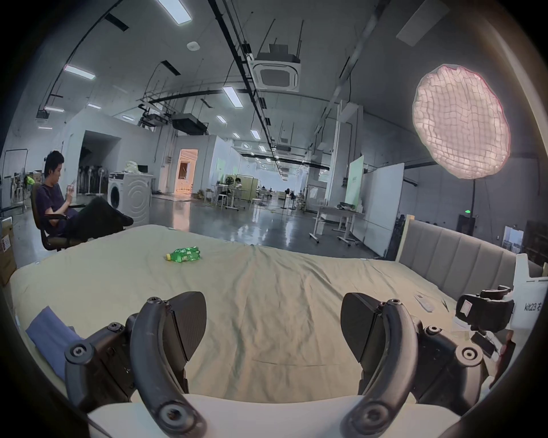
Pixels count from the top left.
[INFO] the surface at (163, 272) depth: 51 cm
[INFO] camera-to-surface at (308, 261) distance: 89 cm
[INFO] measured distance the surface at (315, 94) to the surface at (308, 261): 639 cm
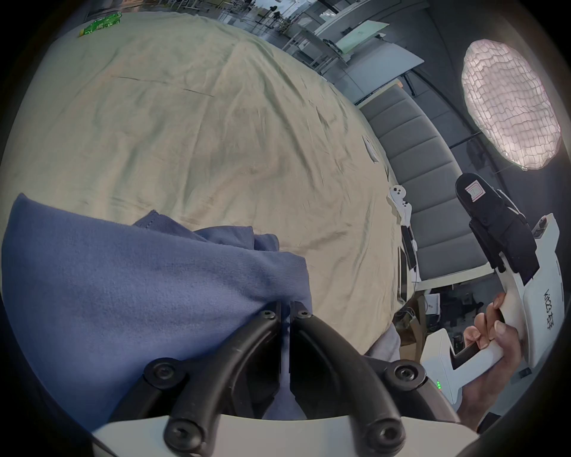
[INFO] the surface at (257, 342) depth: 7 cm
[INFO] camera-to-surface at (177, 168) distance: 12 cm
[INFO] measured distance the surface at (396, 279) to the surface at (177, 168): 49 cm
